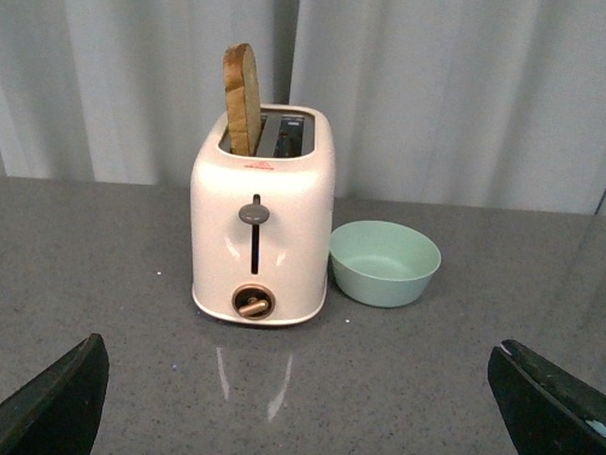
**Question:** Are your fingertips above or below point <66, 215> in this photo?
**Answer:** Below.

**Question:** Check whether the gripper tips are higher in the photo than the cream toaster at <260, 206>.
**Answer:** Nope.

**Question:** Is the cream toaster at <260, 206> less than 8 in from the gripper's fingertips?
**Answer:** Nope.

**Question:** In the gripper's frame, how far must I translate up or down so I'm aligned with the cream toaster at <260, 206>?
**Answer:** 3.5 in down.

